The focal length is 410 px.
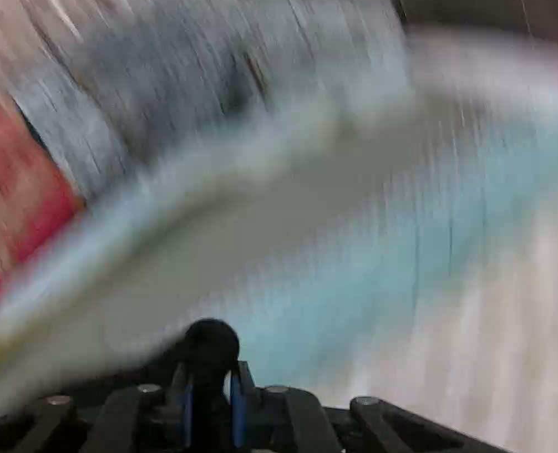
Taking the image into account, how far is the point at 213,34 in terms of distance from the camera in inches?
18.34

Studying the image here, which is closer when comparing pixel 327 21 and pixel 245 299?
pixel 245 299

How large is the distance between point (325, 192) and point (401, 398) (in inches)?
7.92

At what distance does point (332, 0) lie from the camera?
462mm

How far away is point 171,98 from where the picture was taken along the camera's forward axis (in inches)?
17.02

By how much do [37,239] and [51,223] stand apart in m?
0.022

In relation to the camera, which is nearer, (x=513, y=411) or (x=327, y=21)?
(x=513, y=411)

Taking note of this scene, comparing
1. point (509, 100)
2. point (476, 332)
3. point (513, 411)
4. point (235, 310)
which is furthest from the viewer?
point (509, 100)

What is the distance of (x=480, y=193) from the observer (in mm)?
301

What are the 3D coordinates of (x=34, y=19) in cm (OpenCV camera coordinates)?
(-56.4, -53.1, 79.8)

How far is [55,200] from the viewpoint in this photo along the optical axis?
0.384 metres

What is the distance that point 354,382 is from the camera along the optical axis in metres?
0.225

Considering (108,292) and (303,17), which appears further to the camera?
(303,17)

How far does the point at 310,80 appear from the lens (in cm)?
45.5

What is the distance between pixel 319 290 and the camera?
0.943 ft

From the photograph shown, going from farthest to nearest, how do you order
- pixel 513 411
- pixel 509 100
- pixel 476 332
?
pixel 509 100, pixel 476 332, pixel 513 411

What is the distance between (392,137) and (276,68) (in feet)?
0.519

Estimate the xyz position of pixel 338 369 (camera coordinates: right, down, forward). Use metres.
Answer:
(0.037, 0.084, 0.236)

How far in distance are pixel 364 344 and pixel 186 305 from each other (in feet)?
0.465

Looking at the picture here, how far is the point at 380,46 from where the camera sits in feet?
1.451

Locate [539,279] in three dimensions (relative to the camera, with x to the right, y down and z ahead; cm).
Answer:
(16.7, 2.7, 22.5)

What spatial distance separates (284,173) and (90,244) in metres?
0.204

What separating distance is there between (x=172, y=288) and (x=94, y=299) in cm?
7.9
